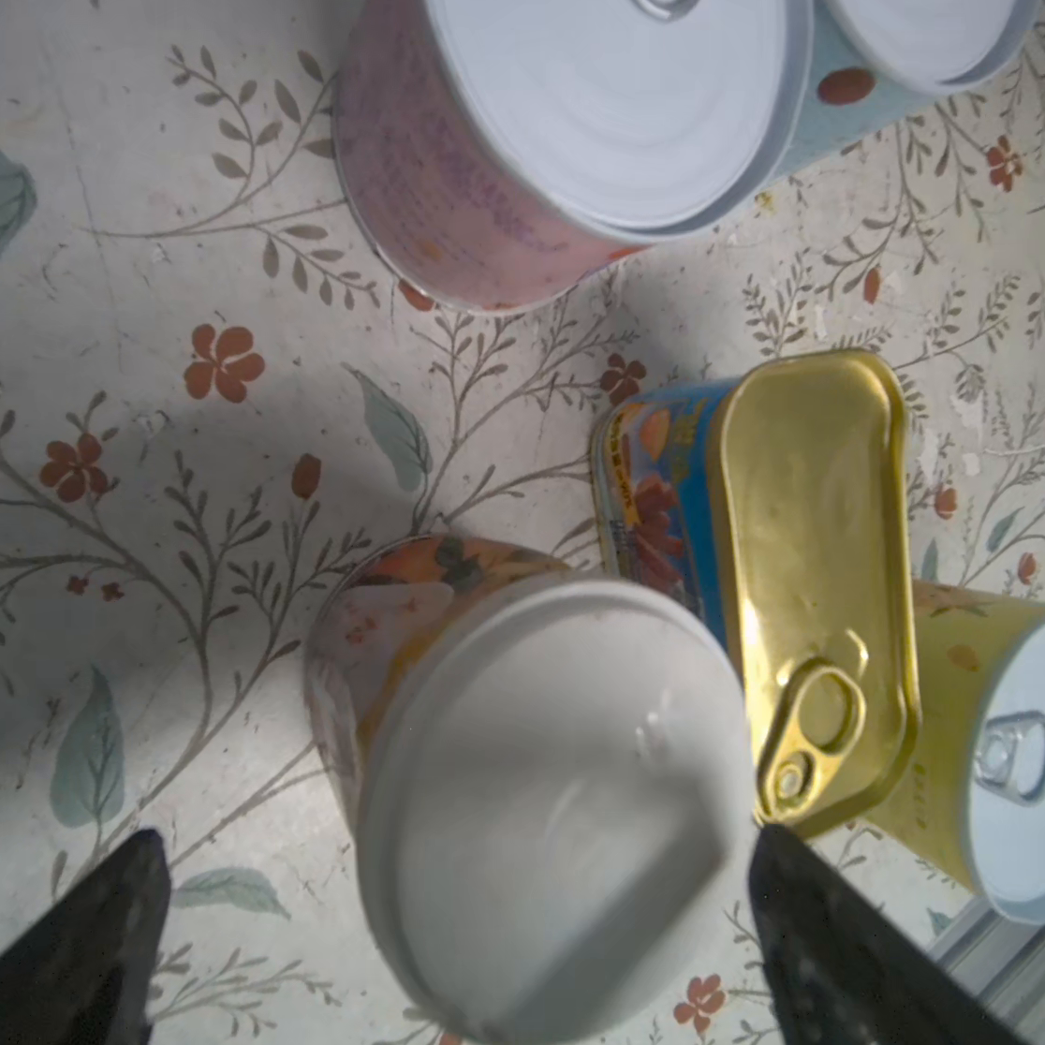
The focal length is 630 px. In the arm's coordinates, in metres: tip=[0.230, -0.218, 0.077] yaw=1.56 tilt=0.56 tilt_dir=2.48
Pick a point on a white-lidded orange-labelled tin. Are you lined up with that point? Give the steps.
White-lidded orange-labelled tin: pixel (550, 807)
Spot straight below the gripper: (451, 867)
Error right in the image ≈ 0.011 m
Error up in the image ≈ 0.010 m
Image right, in the arm's axes = (cos(yaw), sin(yaw)) = (cos(1.56), sin(1.56)) = (0.011, 1.000)
Image up, in the arm's axes = (-sin(yaw), cos(yaw)) = (-1.000, 0.011)
Move = error right × image right + error up × image up = 0.011 × (0.011, 1.000) + 0.010 × (-1.000, 0.011) = (-0.010, 0.011) m
New position = tip + move = (0.230, -0.218) + (-0.010, 0.011) = (0.220, -0.207) m
Distance to move = √((-0.010)² + 0.011²) = 0.015 m
Lined up (within 0.02 m)? 0.015 < 0.02, so yes
